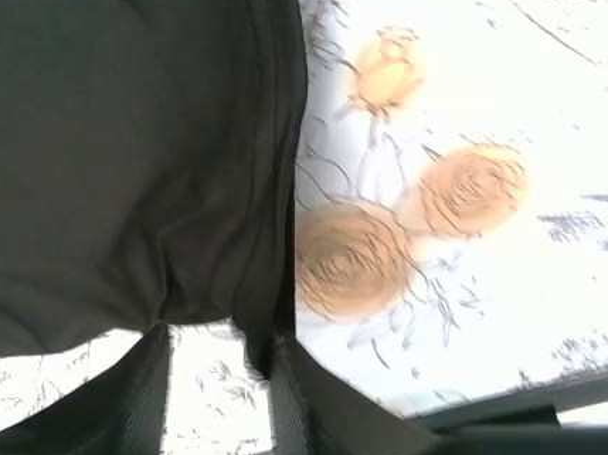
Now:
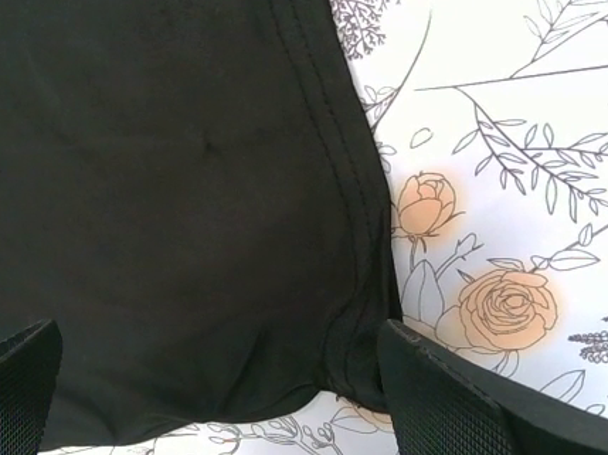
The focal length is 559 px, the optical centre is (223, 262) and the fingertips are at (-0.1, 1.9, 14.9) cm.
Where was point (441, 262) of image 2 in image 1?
[403, 137]
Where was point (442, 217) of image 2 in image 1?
[407, 83]
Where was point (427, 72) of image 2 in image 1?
out of view
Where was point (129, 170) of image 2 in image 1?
[28, 30]
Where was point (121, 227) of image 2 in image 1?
[24, 104]
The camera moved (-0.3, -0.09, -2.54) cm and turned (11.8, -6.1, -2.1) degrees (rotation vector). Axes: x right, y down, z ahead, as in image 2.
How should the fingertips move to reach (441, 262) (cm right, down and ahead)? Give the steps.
Match in image 1: (403, 137)
Lens distortion: small
Corrected for the turn = (403, 137) rotated by (-11.8, 6.1, 2.1) degrees = (469, 259)
Disparity in x = 469 − 441 = 28 px
Pixels from centre = 469 − 223 = 246 px
Depth = (focal length × move right − pixels from centre × move ahead) / disparity = (559 × (-0.3) − 246 × (-2.54)) / 28 = (-167.7 − (-624.84)) / 28 = 457.14 / 28 = 16.3 cm
Right of the camera = (x − centre x) × depth / focal length = (441 − 223) × 16.3 / 559 = 6.4 cm
Down from the camera = (y − centre y) × depth / focal length = (262 − 262) × 16.3 / 559 = 0.0 cm
Offset = (right, down, depth) − fingertips = (6.4, 0.0, 16.3) − (-0.1, 1.9, 14.9) = (6.5, -1.9, 1.4) cm
Between the fingers? no
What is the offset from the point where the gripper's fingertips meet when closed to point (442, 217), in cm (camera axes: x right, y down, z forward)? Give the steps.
Match in image 1: (407, 83)
Lens distortion: small
Corrected for the turn = (407, 83) rotated by (-11.8, 6.1, 2.1) degrees = (471, 207)
Disparity in x = 471 − 442 = 29 px
Pixels from centre = 471 − 223 = 248 px
Depth = (focal length × move right − pixels from centre × move ahead) / disparity = (559 × (-0.3) − 248 × (-2.54)) / 29 = (-167.7 − (-629.92)) / 29 = 462.22 / 29 = 15.9 cm
Right of the camera = (x − centre x) × depth / focal length = (442 − 223) × 15.9 / 559 = 6.2 cm
Down from the camera = (y − centre y) × depth / focal length = (217 − 262) × 15.9 / 559 = -1.3 cm
Offset = (right, down, depth) − fingertips = (6.2, -1.3, 15.9) − (-0.1, 1.9, 14.9) = (6.3, -3.2, 1.0) cm
Between the fingers? no
